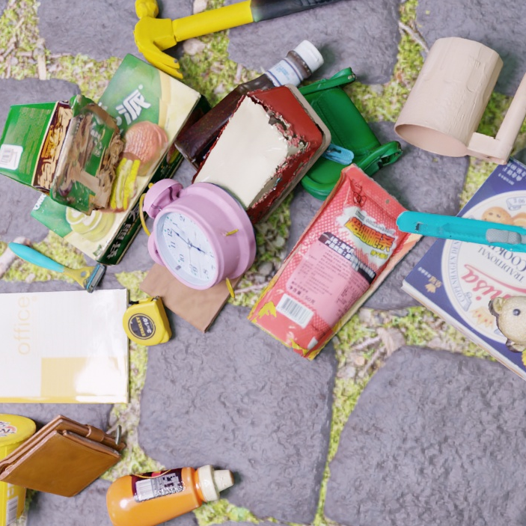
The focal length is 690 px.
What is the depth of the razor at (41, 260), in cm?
88.4
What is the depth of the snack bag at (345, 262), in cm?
76.7
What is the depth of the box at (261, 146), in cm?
75.3
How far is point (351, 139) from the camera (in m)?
0.75
